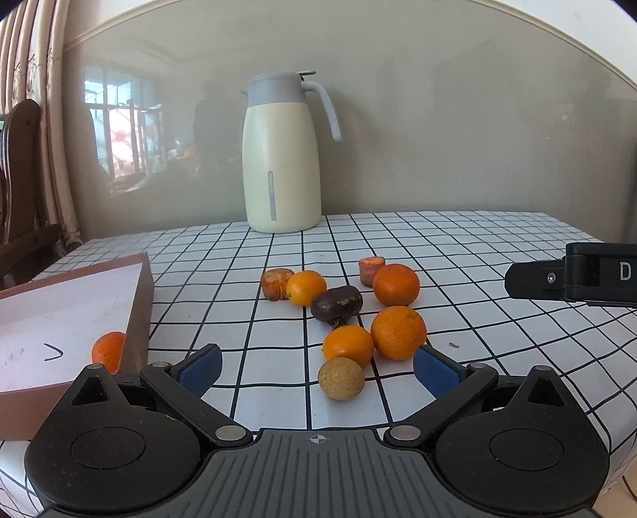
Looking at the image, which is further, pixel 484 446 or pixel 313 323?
pixel 313 323

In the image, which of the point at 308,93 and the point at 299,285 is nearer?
the point at 299,285

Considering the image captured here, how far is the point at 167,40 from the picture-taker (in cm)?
42.9

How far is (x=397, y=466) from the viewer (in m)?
0.050

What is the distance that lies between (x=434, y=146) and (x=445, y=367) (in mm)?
584

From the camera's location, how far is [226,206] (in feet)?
1.940

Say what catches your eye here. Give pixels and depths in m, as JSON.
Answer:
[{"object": "thermos jug", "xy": [281, 159], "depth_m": 0.434}, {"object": "shallow pink box", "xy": [140, 315], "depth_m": 0.213}, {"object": "tan round fruit", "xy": [342, 379], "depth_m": 0.164}, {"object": "dark brown fruit", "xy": [337, 305], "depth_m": 0.229}]

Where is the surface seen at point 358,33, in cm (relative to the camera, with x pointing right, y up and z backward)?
(8.1, 49.1, -45.4)

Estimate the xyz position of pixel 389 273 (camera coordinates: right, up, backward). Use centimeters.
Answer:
(6.2, 0.2, -25.7)

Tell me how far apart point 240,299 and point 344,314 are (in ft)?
0.382

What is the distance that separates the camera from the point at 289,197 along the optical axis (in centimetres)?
45.8

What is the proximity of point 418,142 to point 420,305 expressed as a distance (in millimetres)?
435

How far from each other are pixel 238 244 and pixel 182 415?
400 millimetres

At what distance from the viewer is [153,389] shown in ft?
0.241

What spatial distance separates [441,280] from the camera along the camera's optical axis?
30.9 centimetres

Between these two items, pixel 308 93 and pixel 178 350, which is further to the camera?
pixel 308 93

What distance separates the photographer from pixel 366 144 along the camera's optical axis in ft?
1.815

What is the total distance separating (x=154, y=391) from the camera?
0.240 feet
